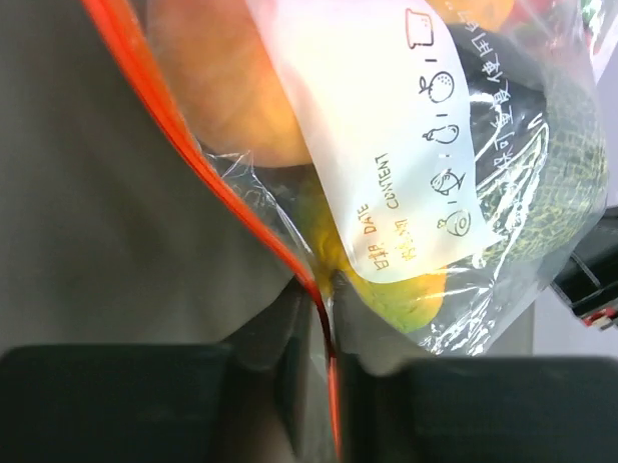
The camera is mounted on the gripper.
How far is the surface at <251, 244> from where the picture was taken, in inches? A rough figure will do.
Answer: Approximately 7 in.
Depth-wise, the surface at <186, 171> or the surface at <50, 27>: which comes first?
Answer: The surface at <50, 27>.
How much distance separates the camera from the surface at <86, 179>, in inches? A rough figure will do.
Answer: Approximately 5 in.
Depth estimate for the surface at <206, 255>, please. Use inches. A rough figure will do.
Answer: Approximately 6 in.
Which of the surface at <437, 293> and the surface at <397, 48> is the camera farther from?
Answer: The surface at <437, 293>.
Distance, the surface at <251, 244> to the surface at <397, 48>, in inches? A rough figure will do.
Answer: Approximately 4 in.
